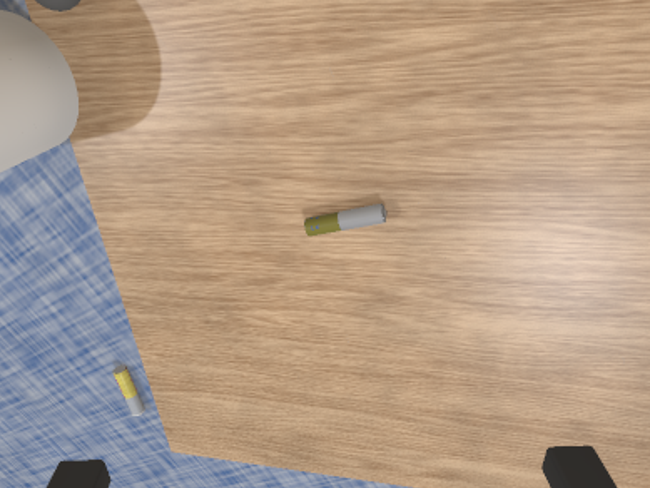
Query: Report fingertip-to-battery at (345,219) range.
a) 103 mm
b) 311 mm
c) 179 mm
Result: c)
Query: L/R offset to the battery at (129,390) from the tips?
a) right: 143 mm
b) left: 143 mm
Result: b)
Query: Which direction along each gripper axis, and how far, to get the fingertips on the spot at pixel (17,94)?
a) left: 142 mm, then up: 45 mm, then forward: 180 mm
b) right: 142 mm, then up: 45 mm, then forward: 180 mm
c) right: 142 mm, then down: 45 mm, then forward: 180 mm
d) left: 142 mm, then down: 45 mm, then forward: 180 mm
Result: a)
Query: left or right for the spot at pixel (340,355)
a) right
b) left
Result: a)
